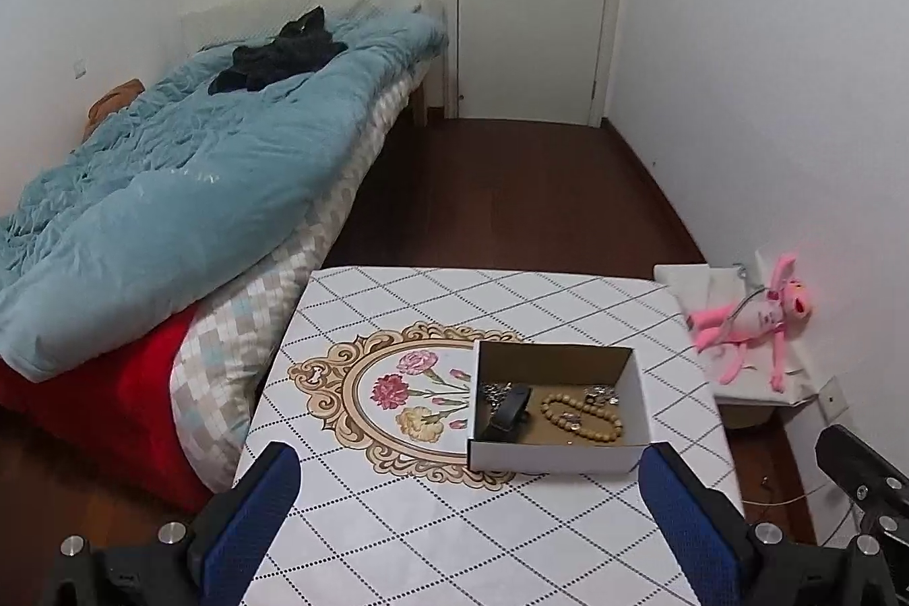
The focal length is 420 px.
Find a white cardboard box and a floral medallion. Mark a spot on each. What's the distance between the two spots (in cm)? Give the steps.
White cardboard box: pixel (570, 370), depth: about 46.3 cm
Floral medallion: pixel (394, 394), depth: about 47.2 cm
Offset across the image: about 20.5 cm
Depth offset = 47.2 - 46.3 = 0.9 cm
Distance = sqrt(offset across the image^2 + depth offset^2) = sqrt(20.5^2 + 0.9^2) = 20.5 cm
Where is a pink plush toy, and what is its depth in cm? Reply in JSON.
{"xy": [768, 312], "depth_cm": 78.4}
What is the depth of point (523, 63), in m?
1.96
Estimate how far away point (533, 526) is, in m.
0.37
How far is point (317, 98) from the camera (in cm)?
84.7
